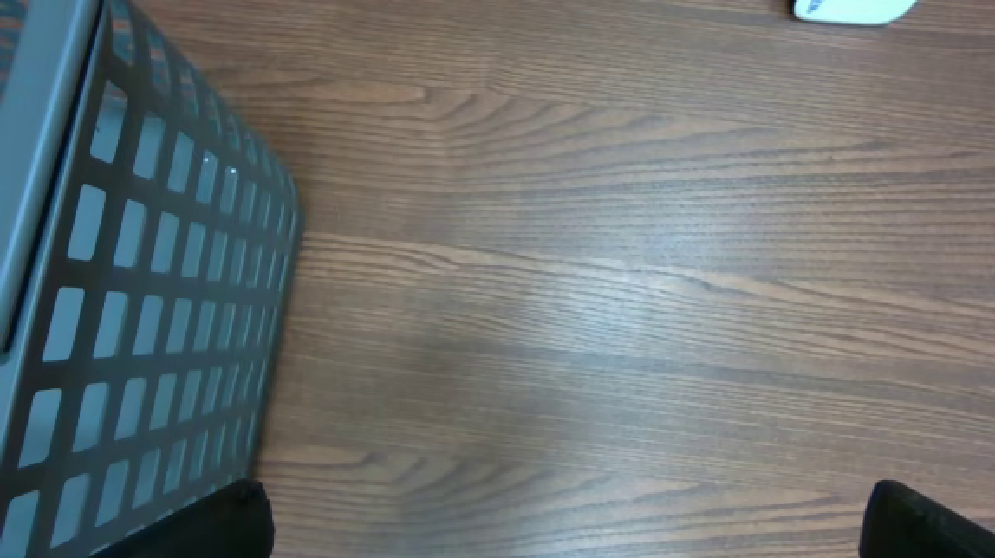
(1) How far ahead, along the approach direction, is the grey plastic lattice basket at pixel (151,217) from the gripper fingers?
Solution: 153 mm
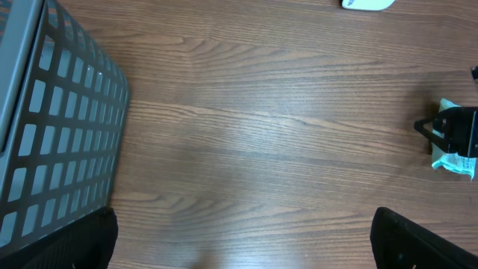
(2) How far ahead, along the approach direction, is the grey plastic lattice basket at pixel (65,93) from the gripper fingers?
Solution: 153 mm
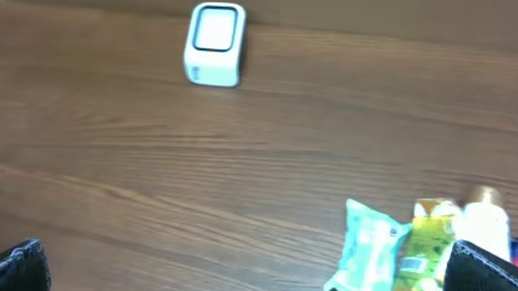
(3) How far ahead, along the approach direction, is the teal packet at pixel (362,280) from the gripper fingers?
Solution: 286 mm
